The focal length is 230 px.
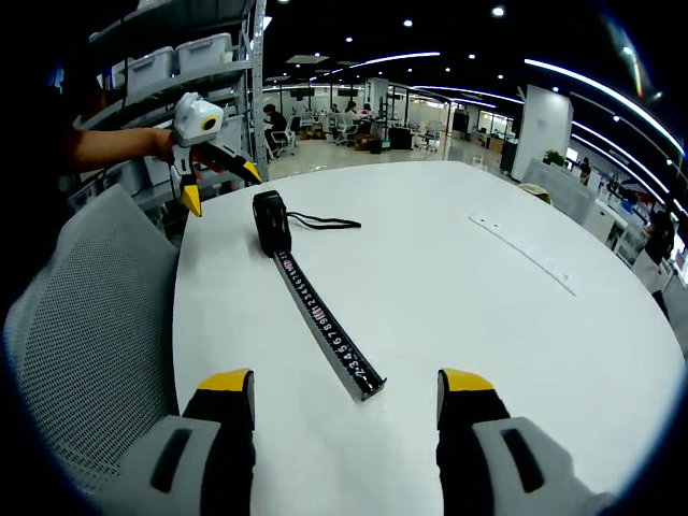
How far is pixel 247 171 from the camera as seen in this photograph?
1.037 ft

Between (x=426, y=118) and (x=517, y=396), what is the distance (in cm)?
662.4

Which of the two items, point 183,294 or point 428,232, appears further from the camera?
point 428,232

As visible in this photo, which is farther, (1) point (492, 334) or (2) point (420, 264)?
(2) point (420, 264)

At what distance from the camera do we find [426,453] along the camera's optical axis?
132 millimetres

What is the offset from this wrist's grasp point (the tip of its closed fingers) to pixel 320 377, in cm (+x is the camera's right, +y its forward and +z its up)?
(-2.9, 6.6, -4.1)

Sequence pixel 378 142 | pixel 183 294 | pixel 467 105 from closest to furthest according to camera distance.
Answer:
pixel 183 294 → pixel 378 142 → pixel 467 105

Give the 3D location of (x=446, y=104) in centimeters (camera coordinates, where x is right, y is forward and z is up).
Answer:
(282.0, 483.8, 463.1)

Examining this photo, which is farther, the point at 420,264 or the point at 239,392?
the point at 420,264

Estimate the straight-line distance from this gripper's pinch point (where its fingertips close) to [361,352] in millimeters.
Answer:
92

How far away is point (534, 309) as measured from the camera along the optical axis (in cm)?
24.7

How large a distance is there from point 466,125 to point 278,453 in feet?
24.011

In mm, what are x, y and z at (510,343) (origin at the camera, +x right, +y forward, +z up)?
(193, 210, -92)

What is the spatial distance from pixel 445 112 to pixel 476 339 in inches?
272.59

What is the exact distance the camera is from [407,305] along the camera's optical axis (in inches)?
10.32

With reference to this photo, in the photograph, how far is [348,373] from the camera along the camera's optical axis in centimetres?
18.4

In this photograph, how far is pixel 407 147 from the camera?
4.625 m

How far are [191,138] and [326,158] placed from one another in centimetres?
398.9

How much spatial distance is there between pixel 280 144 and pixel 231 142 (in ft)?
10.968

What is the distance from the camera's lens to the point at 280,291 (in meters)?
0.277

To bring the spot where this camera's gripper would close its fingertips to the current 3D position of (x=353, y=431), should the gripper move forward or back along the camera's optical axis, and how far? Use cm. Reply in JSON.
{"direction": "forward", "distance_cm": 2.6}

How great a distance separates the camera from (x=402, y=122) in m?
4.957

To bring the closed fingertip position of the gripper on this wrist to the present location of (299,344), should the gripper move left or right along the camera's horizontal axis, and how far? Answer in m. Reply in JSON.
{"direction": "left", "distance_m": 0.054}

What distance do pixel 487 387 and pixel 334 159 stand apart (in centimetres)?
415.8

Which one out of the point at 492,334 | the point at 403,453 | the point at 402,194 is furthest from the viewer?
the point at 402,194

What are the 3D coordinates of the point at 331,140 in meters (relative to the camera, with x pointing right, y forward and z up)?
(-0.396, 4.912, 3.069)

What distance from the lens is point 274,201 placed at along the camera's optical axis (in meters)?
0.307
